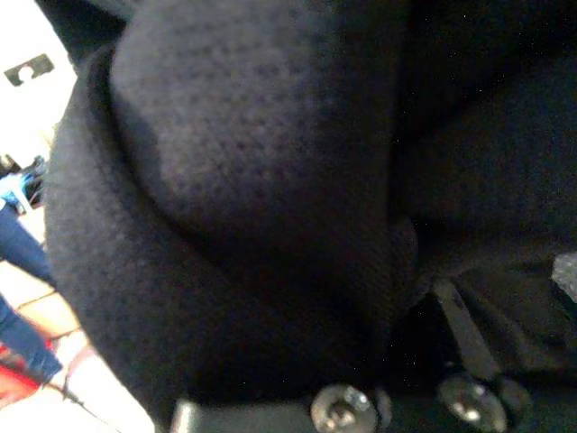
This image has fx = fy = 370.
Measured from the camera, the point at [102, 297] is 0.06 metres away.
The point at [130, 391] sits 0.07 metres from the camera.
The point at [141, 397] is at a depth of 0.07 metres.
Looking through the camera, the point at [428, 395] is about 0.06 metres away.
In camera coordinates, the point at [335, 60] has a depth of 0.06 metres.
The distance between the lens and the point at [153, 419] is 0.07 metres.
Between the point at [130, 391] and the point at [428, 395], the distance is 0.05 metres.
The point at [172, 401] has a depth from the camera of 0.06 metres.
